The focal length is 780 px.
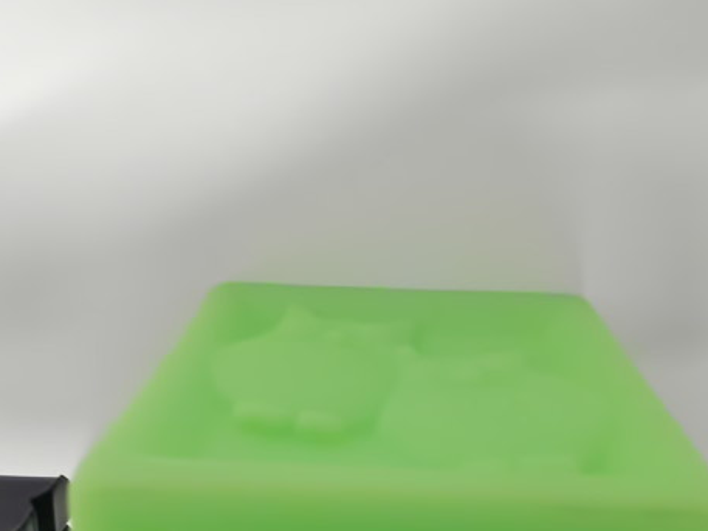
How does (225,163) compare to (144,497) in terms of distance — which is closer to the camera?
(144,497)

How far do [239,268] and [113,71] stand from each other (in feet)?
0.099

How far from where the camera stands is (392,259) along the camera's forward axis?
0.110m

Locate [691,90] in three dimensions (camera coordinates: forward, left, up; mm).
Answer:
(101, -44, 23)

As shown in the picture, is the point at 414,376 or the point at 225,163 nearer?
the point at 414,376

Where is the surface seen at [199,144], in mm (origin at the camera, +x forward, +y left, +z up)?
(108, 21, 16)

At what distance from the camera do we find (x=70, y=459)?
4.80 inches

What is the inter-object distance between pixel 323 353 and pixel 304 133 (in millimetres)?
32

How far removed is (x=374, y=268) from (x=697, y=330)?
0.155 ft

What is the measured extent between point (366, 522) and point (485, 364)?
2.7cm

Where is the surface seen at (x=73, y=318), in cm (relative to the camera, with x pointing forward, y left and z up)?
(11.6, 4.0, -0.8)

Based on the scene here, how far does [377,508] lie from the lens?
0.221ft

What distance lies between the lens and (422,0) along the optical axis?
0.330 feet

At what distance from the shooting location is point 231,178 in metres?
0.109

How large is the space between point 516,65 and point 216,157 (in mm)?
42

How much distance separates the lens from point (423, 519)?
0.067 m

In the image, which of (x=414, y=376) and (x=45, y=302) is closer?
(x=414, y=376)

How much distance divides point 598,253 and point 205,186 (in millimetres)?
55

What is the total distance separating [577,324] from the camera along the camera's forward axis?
0.100 metres

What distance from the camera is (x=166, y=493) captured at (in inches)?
2.67

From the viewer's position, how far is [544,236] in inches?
4.24
